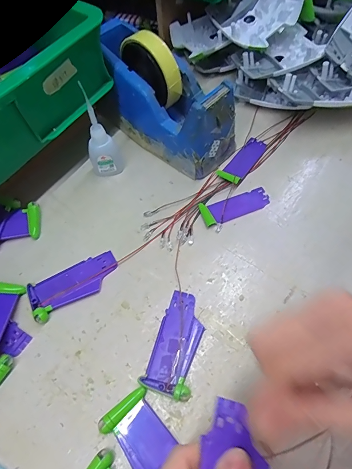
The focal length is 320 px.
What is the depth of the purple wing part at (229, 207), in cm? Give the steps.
Opposite edges: (201, 216), (269, 196)
Actual span ≈ 7.9 cm
Apparent span = √((269 - 201)² + (216 - 196)²) = 71 px
Depth = focal length · actual span / apparent span = 320 · 7.9 / 71 = 35.6 cm
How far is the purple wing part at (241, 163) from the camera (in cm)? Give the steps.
Opposite edges: (224, 180), (263, 142)
Actual span ≈ 6.6 cm
Apparent span = √((263 - 224)² + (180 - 142)²) = 54 px
Depth = focal length · actual span / apparent span = 320 · 6.6 / 54 = 39.1 cm
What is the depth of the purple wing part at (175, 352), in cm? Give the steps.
Opposite edges: (193, 295), (155, 391)
Actual span ≈ 9.3 cm
Apparent span = √((193 - 155)² + (391 - 295)²) = 103 px
Depth = focal length · actual span / apparent span = 320 · 9.3 / 103 = 28.9 cm
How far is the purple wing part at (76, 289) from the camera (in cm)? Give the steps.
Opposite edges: (29, 302), (118, 264)
Actual span ≈ 9.6 cm
Apparent span = √((118 - 29)² + (302 - 264)²) = 97 px
Depth = focal length · actual span / apparent span = 320 · 9.6 / 97 = 31.7 cm
